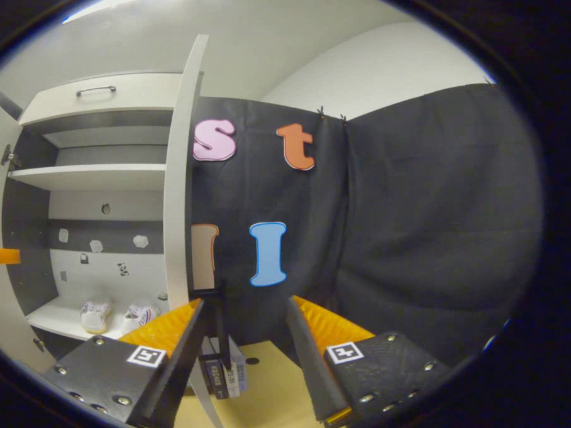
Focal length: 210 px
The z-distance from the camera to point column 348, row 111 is 1.030 m.
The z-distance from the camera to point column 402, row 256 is 0.711 m.
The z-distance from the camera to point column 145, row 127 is 0.380 m.
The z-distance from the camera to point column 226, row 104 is 0.774 m.
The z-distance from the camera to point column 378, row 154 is 0.834 m.
